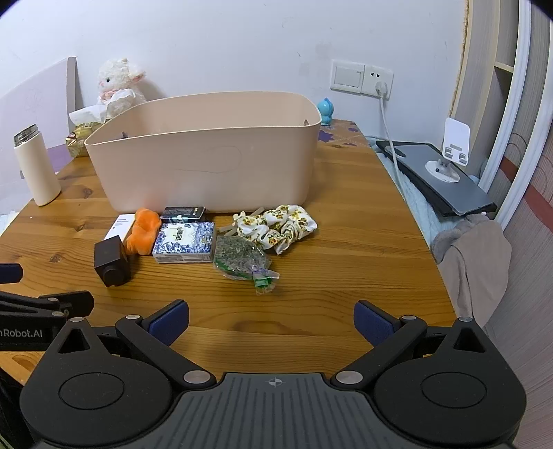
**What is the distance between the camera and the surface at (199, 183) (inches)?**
About 11.1 in

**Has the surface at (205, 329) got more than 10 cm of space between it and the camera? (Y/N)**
Y

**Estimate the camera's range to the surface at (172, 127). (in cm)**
About 41.3 cm

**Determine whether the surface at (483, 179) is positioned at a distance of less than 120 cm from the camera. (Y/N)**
Y

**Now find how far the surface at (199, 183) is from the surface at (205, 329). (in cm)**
About 16.0 cm

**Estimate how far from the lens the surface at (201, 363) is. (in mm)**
About 191 mm

